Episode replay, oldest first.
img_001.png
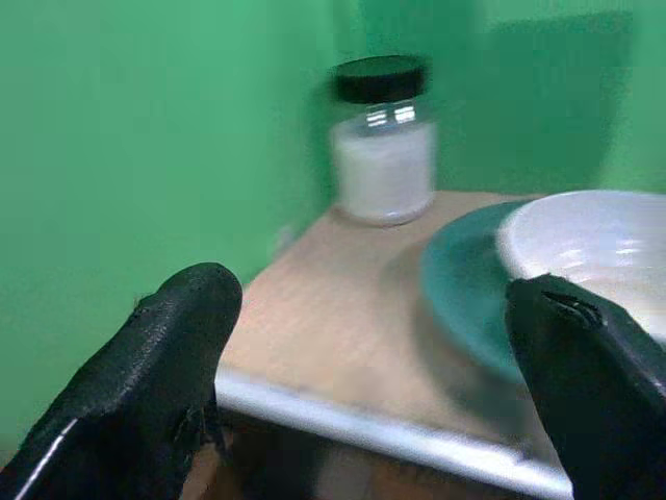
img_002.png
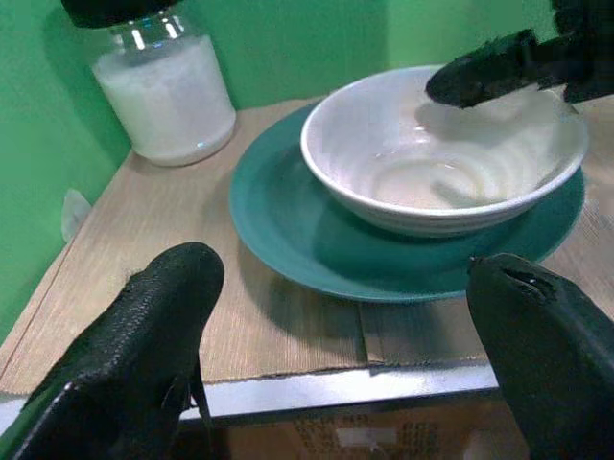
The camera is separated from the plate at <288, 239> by 241 mm.
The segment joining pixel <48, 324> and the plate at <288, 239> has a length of 166 mm.
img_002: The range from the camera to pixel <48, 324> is 252 mm.
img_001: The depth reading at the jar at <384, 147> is 392 mm.
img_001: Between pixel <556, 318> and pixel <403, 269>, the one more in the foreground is pixel <556, 318>.
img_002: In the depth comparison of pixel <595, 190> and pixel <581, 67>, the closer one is pixel <581, 67>.
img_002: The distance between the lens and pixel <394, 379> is 190 mm.
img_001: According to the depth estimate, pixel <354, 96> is 372 mm from the camera.
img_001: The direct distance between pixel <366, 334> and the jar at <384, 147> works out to 179 mm.
